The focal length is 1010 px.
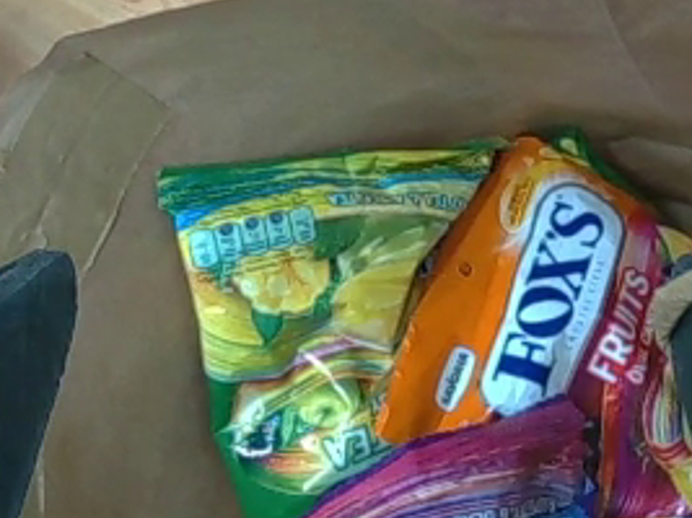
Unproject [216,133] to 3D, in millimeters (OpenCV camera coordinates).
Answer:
(-41, -41, 322)

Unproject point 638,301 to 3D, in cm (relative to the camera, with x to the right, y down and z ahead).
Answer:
(10.4, 1.5, 35.4)

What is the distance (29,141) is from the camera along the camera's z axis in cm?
27.7

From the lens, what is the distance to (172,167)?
1.057ft

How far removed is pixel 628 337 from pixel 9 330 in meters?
0.259

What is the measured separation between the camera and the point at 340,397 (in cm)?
33.8

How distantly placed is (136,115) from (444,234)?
121 mm

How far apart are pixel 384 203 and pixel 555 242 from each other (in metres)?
0.065

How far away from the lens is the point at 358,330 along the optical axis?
34.2cm

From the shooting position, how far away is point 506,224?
365 mm

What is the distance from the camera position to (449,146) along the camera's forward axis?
0.368 metres

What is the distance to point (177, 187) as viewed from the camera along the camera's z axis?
32.3 centimetres

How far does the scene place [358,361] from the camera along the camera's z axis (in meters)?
0.342

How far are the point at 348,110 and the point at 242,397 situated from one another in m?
0.100

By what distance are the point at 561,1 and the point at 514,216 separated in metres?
0.114

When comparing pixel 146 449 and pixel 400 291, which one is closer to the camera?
pixel 146 449

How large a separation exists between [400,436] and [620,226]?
0.113m

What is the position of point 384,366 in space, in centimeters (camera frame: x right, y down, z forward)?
(1.4, 3.5, 34.5)

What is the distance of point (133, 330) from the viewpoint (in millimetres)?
317

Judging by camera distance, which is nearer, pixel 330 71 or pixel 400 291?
pixel 330 71
